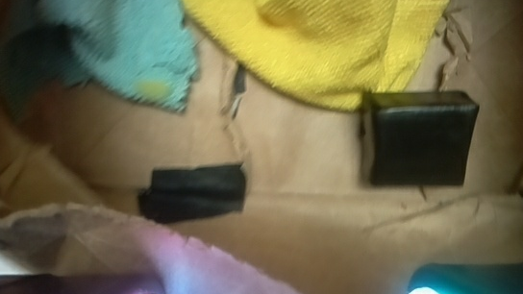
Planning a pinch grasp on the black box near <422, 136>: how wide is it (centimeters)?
4.7 cm.
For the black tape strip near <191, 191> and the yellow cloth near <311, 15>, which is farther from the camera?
The black tape strip.
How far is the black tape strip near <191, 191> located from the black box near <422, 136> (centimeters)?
10.9 cm.
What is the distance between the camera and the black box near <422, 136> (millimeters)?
135 mm.
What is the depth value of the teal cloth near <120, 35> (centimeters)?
13.6 cm.
